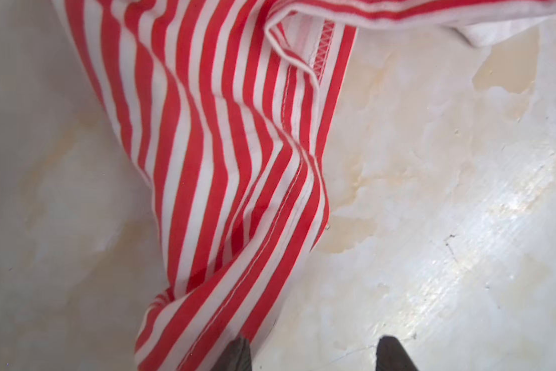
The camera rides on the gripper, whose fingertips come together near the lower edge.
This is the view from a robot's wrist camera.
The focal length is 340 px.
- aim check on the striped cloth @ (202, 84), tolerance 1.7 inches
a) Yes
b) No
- b
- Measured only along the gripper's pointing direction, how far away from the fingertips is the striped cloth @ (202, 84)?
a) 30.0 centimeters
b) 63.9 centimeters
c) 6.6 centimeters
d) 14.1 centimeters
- c
